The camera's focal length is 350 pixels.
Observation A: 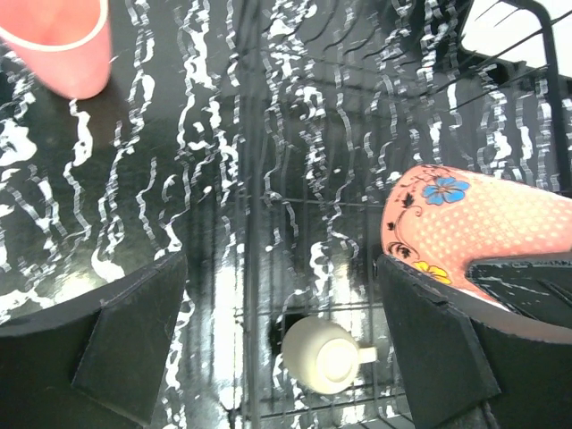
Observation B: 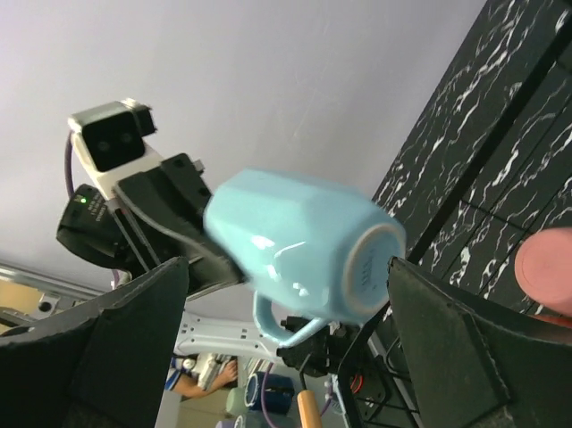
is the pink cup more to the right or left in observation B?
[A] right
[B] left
[A] right
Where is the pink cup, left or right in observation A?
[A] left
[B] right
[A] left
